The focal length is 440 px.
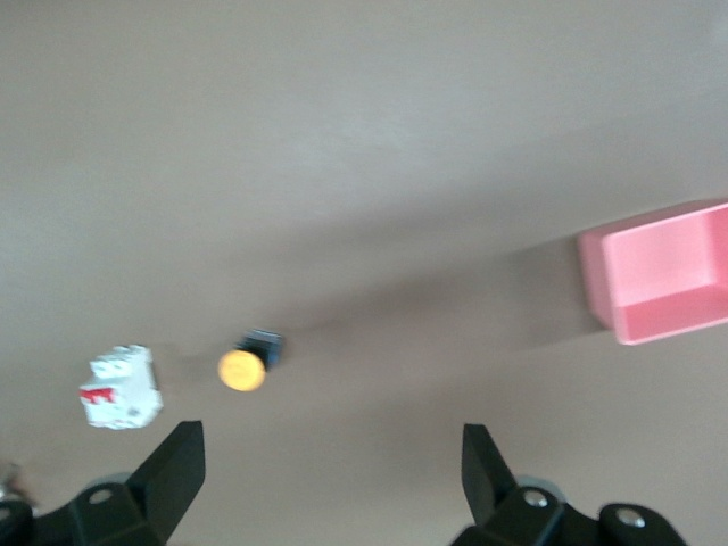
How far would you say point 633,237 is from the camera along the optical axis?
0.46 m

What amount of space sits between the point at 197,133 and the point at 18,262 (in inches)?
9.63

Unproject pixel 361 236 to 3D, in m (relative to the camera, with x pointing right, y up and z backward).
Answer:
(-0.006, 0.040, -0.460)

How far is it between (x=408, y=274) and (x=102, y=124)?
0.35 m

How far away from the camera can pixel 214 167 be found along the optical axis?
0.45 metres

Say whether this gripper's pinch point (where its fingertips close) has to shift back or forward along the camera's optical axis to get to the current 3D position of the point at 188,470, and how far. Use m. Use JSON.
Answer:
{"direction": "back", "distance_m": 0.028}

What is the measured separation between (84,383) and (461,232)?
17.94 inches

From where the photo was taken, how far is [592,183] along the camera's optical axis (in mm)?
446

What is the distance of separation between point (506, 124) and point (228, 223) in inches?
11.82

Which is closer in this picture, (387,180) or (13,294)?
(387,180)

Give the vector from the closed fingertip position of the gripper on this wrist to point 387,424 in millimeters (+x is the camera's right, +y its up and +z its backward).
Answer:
(34, -112, -340)

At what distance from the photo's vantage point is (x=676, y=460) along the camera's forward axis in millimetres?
507

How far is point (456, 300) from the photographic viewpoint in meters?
0.47

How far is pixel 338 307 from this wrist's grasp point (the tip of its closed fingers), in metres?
0.31

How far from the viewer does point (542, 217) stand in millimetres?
454

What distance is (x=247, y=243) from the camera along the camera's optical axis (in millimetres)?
464

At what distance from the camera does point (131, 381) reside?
1.493 feet

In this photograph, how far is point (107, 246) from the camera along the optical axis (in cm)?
46.6

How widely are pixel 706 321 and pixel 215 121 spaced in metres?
0.51

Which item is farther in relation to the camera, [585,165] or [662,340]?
[662,340]

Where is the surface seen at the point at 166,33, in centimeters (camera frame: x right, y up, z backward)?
(-19.4, 23.3, -42.2)

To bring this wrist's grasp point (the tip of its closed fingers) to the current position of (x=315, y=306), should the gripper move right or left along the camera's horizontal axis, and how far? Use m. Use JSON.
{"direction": "left", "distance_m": 0.044}

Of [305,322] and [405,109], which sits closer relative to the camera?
[405,109]

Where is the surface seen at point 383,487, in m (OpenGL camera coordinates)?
(0.020, -0.252, -0.520)

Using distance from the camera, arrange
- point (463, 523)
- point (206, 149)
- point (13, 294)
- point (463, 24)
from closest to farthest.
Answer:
point (463, 24)
point (206, 149)
point (13, 294)
point (463, 523)

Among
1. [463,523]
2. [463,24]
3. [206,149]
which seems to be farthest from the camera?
[463,523]

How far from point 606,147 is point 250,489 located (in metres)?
0.55
